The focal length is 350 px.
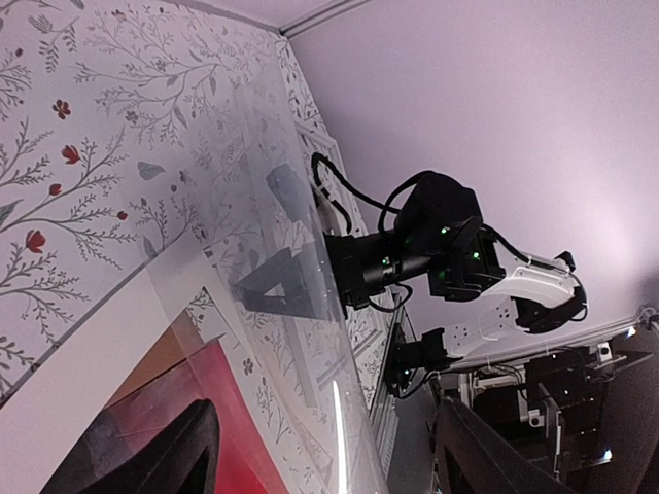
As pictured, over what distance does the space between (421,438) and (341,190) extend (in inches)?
26.80

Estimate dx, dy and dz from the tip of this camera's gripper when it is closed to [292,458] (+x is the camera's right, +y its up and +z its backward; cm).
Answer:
(-3.9, -19.7, -25.6)

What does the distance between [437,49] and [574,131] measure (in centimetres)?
37.2

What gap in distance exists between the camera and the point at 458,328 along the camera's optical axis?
641 millimetres

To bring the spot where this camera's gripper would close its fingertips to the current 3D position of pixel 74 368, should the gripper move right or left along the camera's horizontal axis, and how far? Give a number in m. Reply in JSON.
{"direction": "left", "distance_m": 0.164}

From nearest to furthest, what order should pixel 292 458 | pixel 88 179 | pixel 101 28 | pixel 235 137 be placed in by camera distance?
pixel 88 179
pixel 101 28
pixel 292 458
pixel 235 137

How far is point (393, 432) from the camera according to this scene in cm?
64.3

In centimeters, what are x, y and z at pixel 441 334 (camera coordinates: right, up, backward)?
(23.9, -19.4, -68.9)

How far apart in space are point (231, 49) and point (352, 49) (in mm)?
367

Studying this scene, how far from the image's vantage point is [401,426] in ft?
2.261

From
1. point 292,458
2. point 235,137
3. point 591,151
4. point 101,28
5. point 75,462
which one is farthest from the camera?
point 591,151

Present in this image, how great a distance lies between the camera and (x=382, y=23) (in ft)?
2.243

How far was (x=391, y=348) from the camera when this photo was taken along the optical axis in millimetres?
747

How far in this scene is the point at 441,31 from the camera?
656mm

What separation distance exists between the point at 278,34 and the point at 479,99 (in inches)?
18.24

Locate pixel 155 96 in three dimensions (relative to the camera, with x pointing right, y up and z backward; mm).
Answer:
(-173, 148, -307)

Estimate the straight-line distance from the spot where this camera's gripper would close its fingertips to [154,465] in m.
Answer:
0.052

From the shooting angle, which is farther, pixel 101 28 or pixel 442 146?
pixel 442 146

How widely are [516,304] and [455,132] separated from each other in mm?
414

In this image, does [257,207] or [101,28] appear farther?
[257,207]

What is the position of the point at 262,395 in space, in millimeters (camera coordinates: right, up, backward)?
(-68, -162, -341)

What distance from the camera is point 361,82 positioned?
75.2 centimetres

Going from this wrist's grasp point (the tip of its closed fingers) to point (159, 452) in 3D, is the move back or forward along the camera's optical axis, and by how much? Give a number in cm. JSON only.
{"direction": "back", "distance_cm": 3.2}

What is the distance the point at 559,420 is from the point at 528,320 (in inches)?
17.75

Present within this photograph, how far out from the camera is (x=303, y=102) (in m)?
0.675

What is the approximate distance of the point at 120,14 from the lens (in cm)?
27.1

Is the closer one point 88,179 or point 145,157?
point 88,179
